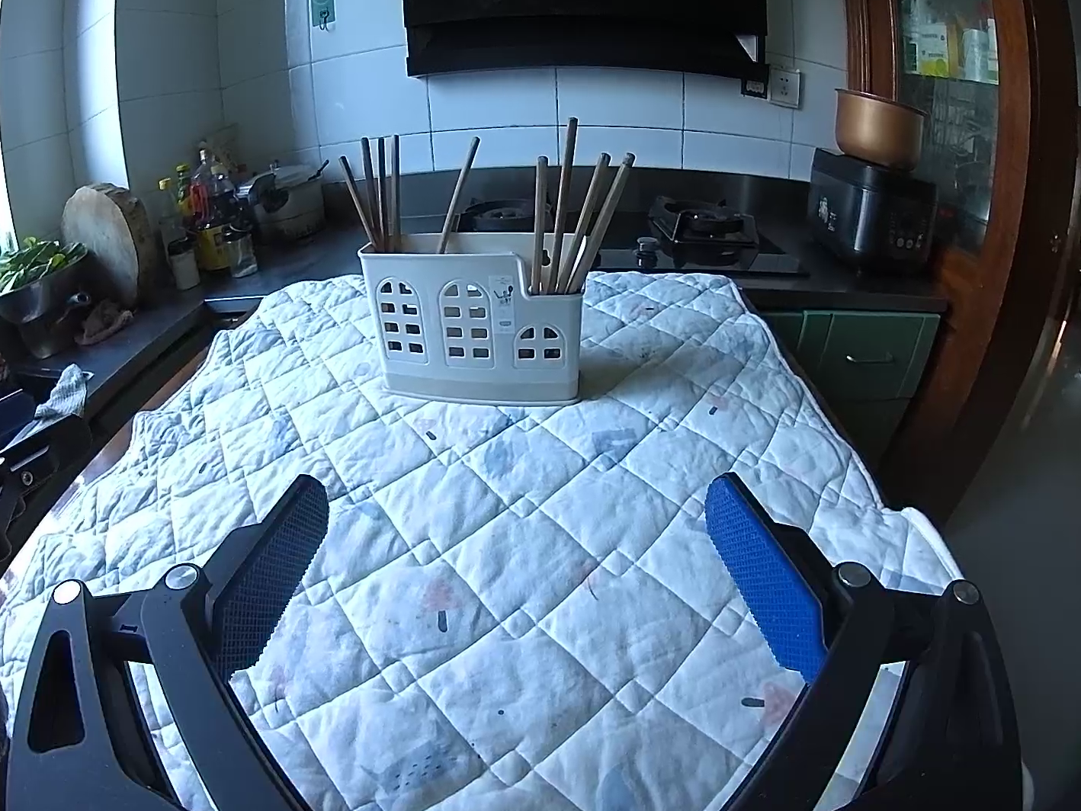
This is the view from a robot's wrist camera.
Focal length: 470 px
Query: will need to grip the white holder at pixel [461, 328], how wide is it
Give it in centimetres.
Result: roughly 18.6 cm
Query: Determine the distance from the black appliance at pixel [872, 215] to the pot at pixel [877, 129]. Give it in centimetres.
Result: roughly 18.5 cm
